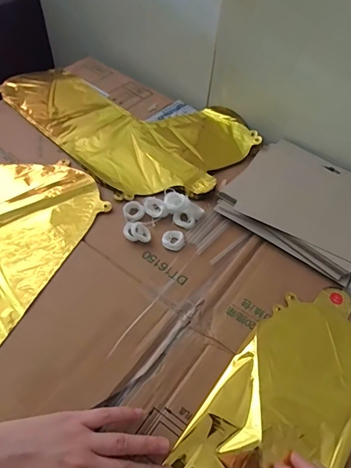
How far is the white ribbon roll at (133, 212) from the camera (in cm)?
47.3
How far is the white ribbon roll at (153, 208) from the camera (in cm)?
47.9
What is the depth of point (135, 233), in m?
0.451
